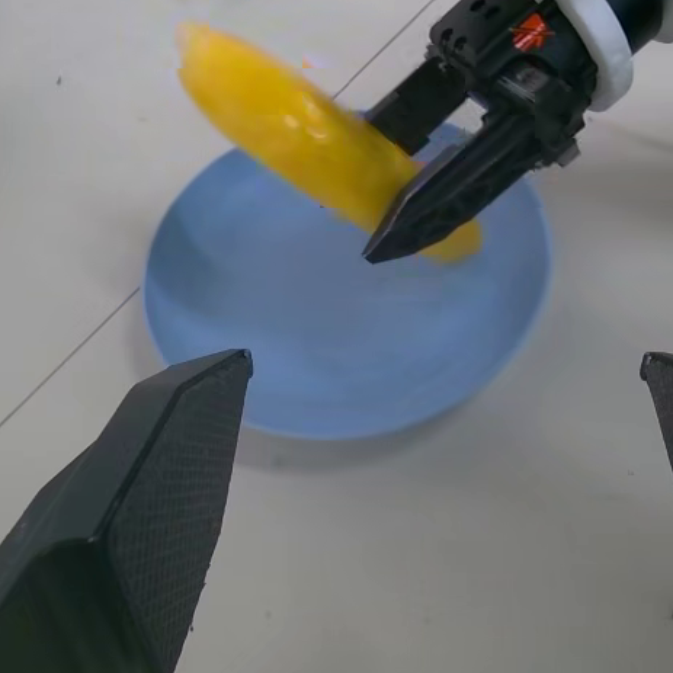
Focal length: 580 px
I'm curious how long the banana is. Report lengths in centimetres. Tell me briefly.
About 8.9 cm.
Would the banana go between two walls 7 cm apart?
Yes.
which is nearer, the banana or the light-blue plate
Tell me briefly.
The banana, it seems.
